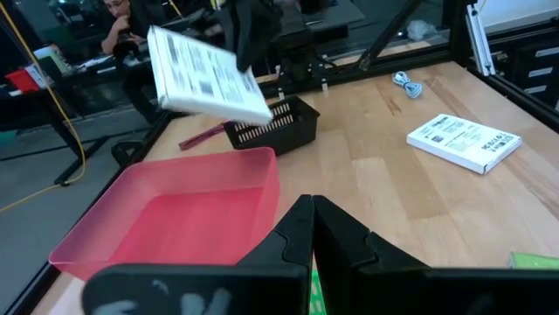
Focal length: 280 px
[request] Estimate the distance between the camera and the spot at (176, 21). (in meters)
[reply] Around 1.040 meters
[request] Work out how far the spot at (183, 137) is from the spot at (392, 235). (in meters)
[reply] Around 0.507 meters
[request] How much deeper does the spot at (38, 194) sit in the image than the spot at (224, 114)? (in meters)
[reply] Around 2.046 meters
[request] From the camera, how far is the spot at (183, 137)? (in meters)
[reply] Around 0.656 meters
